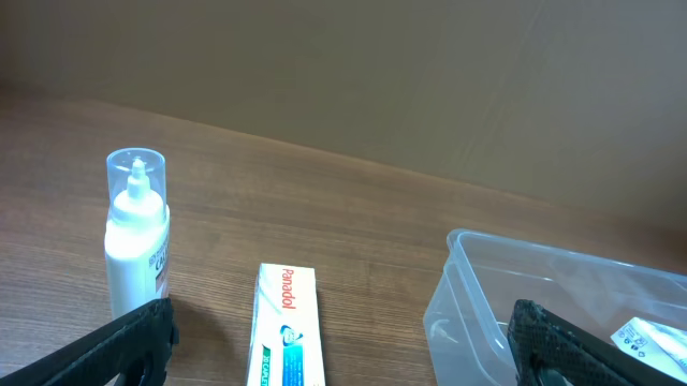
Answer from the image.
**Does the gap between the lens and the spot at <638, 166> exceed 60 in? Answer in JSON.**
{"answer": false}

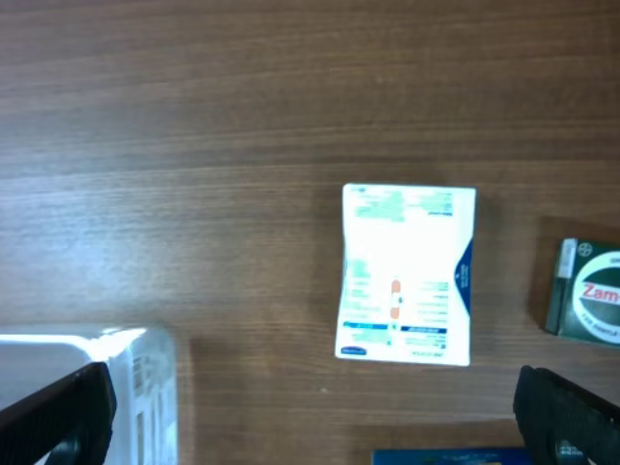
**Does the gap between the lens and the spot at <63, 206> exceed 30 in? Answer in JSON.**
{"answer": false}

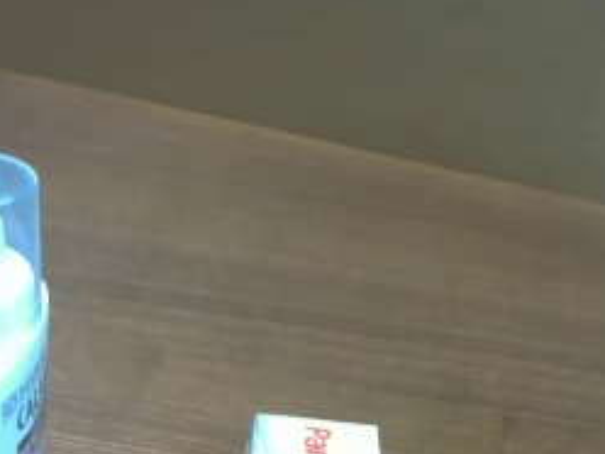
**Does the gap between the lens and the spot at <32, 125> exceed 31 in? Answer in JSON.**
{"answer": false}

